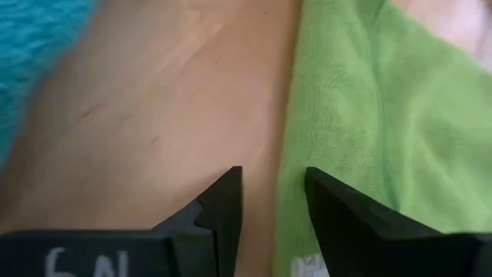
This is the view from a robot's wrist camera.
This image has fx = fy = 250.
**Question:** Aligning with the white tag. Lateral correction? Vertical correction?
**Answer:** 16 millimeters to the right / 30 millimeters down

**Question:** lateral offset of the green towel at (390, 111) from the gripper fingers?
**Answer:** 77 millimeters to the right

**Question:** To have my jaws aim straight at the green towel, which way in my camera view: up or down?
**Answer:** up

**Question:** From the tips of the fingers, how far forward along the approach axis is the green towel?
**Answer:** 52 millimeters

